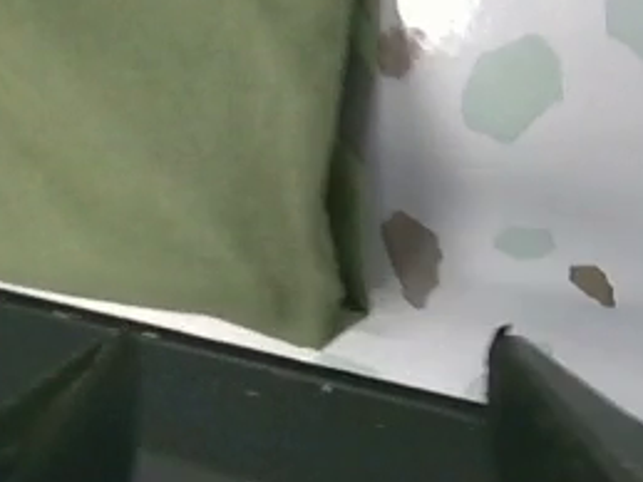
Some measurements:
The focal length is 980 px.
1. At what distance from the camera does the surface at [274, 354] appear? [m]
Depth: 0.222 m.
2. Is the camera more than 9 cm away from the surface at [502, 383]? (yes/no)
Yes.
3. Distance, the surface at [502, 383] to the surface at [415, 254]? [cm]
They're about 6.1 cm apart.
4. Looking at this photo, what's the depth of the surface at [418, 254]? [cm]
19.6 cm, roughly.
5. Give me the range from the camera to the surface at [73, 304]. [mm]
241 mm or so.
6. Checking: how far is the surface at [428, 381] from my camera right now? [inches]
It's about 8.2 in away.
